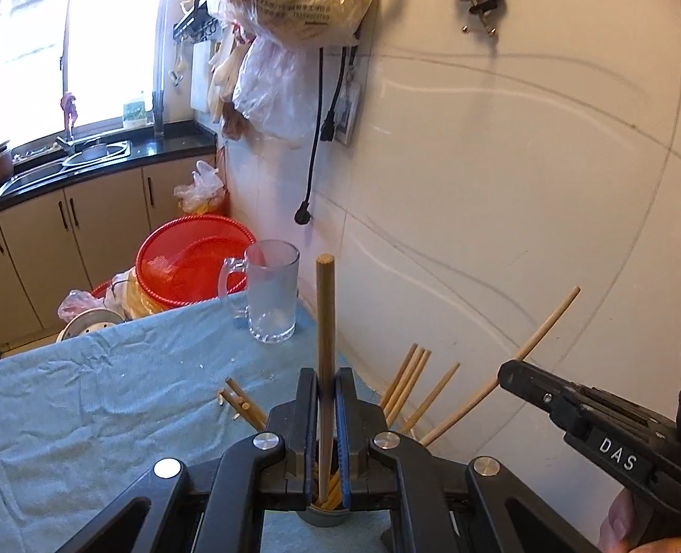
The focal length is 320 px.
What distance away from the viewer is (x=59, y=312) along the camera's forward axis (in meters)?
0.632

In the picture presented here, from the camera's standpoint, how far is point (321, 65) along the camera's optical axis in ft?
1.685

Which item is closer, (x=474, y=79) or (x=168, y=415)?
(x=474, y=79)

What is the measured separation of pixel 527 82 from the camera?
262 millimetres

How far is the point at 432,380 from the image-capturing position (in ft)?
1.678

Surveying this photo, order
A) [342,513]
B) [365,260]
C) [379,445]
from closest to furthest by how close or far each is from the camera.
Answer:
[379,445]
[342,513]
[365,260]

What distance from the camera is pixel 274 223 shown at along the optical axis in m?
0.901

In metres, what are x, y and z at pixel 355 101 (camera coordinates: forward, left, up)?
(0.488, -0.028, 0.299)

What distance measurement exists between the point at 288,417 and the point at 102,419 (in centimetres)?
42.4

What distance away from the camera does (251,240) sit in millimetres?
844

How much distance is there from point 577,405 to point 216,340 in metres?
0.498

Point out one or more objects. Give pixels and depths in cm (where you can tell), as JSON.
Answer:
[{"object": "white tiled wall", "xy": [510, 182], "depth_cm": 32.5}, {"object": "blue-green cloth", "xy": [95, 416], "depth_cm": 32.2}, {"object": "grey cup", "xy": [327, 515], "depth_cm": 23.9}, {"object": "clear glass mug", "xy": [271, 297]}, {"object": "brown chopstick", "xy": [325, 312], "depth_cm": 10.2}]

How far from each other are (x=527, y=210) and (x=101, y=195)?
4.721ft

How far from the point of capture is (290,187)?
2.540 ft

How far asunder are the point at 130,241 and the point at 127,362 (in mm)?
1067

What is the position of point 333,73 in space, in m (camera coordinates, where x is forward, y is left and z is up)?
(0.510, 0.009, 0.381)

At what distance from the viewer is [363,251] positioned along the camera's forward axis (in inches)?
23.44

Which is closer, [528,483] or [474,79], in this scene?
[474,79]
